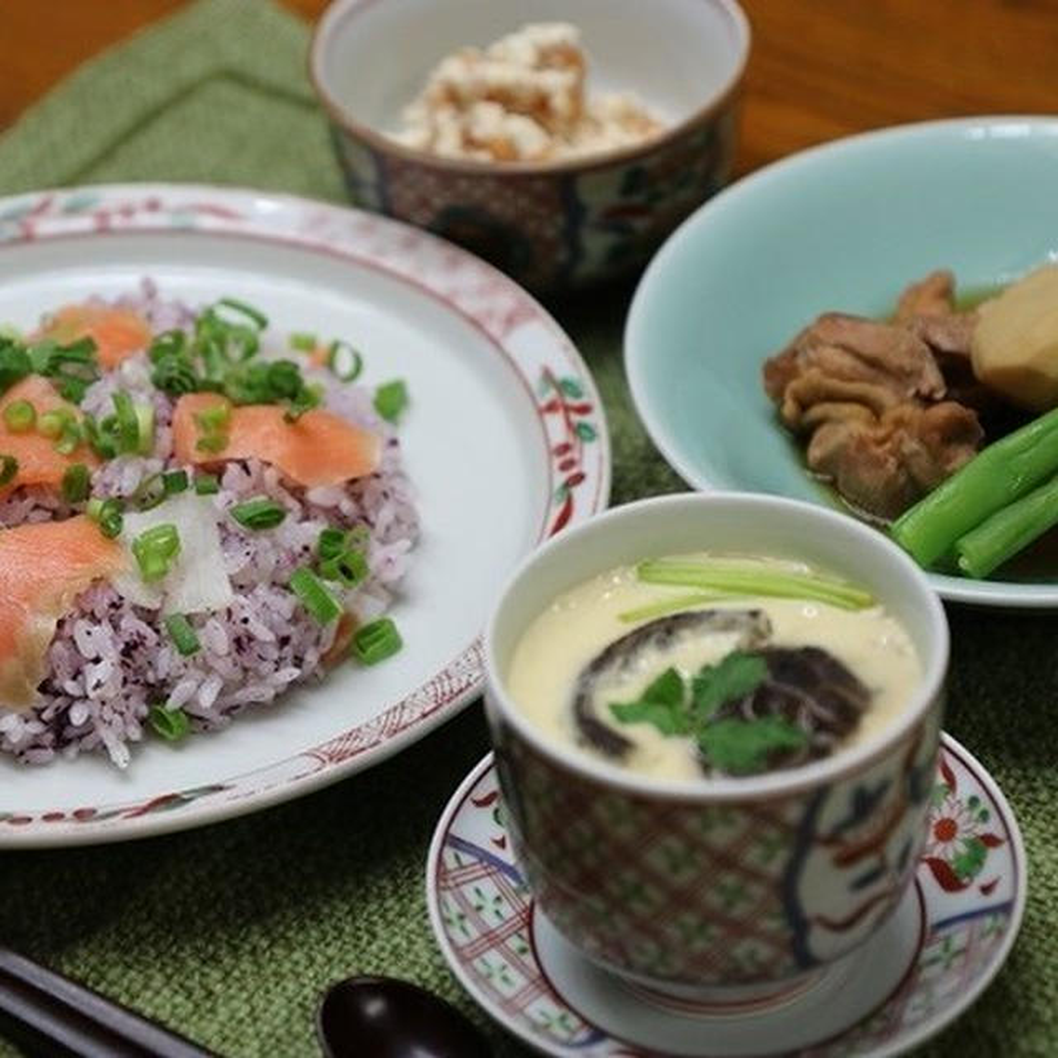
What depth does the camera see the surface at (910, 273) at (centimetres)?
76.2 centimetres
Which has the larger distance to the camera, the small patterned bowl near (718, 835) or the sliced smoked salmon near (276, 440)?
the sliced smoked salmon
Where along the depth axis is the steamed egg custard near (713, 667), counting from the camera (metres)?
0.517 metres
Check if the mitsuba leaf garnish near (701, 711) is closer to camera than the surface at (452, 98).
yes
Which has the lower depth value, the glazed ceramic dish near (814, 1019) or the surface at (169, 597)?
the glazed ceramic dish near (814, 1019)
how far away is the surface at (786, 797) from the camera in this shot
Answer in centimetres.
48.9 centimetres
